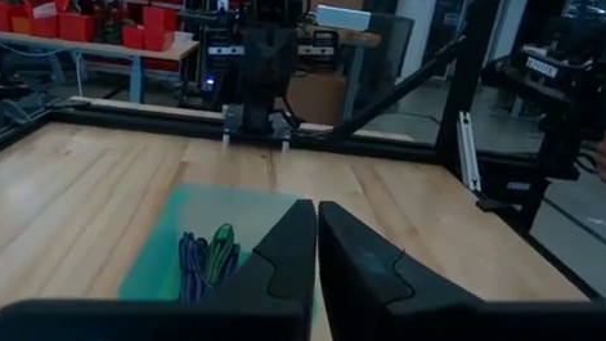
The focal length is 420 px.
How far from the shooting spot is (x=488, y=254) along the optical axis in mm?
521

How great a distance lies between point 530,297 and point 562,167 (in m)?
0.494

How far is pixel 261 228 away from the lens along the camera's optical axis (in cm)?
48.9

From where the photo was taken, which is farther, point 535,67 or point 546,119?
point 546,119

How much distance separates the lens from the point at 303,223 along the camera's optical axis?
0.299 feet

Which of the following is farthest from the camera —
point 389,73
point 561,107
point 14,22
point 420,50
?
point 420,50

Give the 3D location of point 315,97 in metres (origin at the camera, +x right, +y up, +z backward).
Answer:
(0.072, 0.431, -2.428)

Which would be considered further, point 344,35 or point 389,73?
point 389,73

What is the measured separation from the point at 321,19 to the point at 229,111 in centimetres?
166.0

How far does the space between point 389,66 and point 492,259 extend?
269.0cm

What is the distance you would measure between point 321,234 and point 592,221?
3513mm

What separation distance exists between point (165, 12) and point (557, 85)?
1929mm

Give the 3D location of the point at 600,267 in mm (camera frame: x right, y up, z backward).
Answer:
(1638, -530, -2378)

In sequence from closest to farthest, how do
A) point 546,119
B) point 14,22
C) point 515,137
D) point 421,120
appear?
1. point 546,119
2. point 14,22
3. point 421,120
4. point 515,137

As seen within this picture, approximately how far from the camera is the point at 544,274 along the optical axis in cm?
49.9

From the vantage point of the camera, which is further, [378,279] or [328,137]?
[328,137]

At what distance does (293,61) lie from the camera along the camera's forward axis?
0.564m

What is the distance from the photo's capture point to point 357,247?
0.079 m

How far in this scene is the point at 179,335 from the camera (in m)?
0.034

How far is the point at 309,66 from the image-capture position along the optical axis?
1.952 ft

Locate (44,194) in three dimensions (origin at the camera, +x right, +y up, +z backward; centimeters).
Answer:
(-30.4, -2.9, -47.5)

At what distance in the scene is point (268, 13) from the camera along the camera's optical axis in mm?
565

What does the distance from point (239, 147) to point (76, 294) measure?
0.427 metres
